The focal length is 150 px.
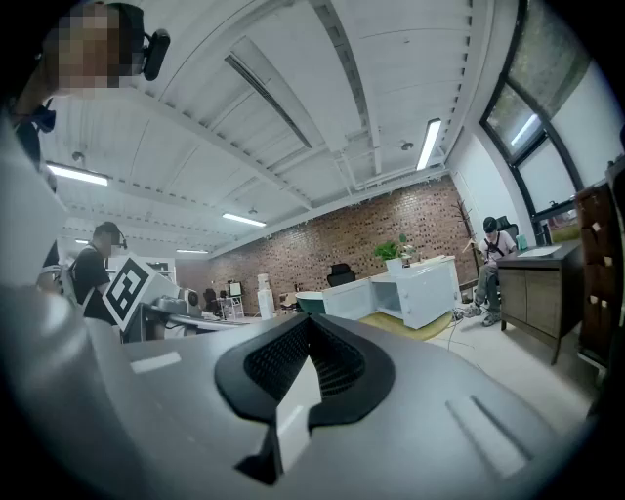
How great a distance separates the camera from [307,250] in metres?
3.82

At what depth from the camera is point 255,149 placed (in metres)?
1.89

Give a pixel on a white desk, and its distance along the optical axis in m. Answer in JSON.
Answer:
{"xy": [426, 290], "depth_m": 0.559}

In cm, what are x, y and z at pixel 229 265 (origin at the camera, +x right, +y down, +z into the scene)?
(-309.7, 76.8, 507.1)

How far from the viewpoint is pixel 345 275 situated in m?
2.32

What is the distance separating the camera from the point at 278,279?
412.0 centimetres

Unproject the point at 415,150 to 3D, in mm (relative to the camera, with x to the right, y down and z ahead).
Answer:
(2067, -1871, 2286)

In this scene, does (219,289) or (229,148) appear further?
(219,289)

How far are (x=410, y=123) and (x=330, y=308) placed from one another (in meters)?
2.84

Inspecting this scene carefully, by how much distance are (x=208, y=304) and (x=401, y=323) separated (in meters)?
5.77

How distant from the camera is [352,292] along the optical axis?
36.11 inches

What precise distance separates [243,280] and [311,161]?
169.57 inches

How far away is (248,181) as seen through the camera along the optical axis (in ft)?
8.31

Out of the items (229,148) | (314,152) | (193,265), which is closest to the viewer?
(229,148)

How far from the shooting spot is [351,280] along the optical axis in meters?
2.31

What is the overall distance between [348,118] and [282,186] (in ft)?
5.61

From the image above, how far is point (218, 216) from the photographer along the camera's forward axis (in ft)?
10.53

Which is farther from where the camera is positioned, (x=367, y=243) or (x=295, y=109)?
(x=367, y=243)
